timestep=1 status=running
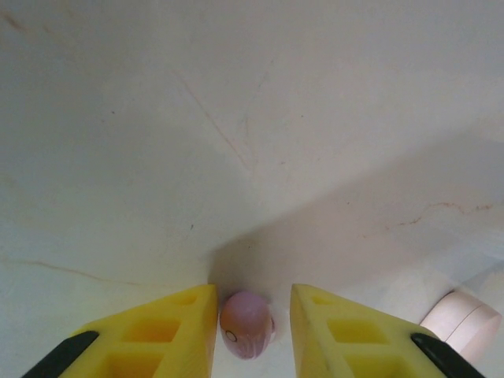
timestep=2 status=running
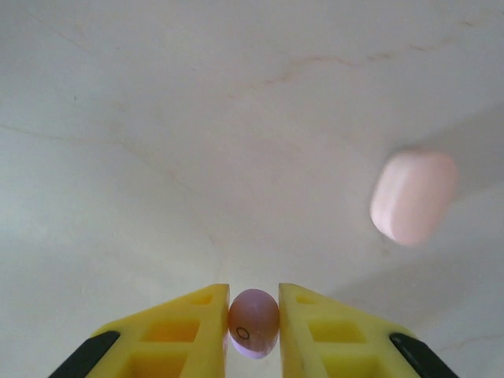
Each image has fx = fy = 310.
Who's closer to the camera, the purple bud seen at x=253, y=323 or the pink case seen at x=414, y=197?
The purple bud.
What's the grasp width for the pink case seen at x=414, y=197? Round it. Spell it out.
Four centimetres.
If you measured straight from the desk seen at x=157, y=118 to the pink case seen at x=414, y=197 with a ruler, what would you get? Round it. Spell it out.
Fifteen centimetres.
